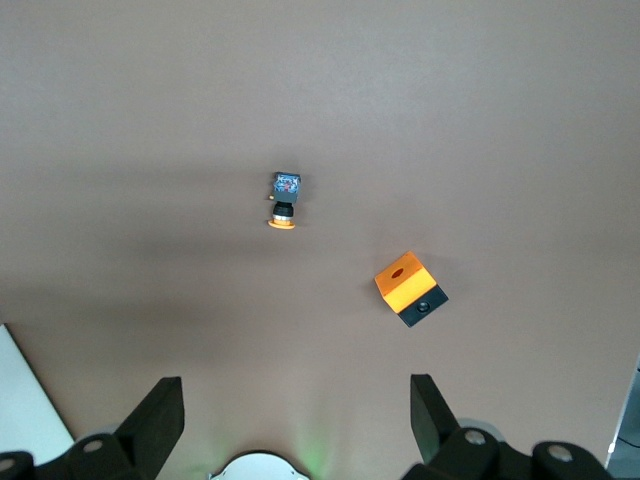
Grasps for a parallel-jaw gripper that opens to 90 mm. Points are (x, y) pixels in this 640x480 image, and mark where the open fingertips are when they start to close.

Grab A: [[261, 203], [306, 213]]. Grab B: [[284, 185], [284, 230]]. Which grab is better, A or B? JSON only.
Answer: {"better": "A", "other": "finger_hits_object"}

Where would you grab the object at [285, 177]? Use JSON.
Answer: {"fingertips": [[266, 196], [303, 201]]}

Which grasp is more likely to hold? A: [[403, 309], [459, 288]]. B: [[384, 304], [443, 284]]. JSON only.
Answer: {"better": "B", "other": "finger_hits_object"}

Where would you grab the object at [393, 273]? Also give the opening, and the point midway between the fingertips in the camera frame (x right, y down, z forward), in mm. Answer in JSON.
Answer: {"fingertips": [[386, 308], [436, 271]], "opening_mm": 90, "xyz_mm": [130, 71, 564]}

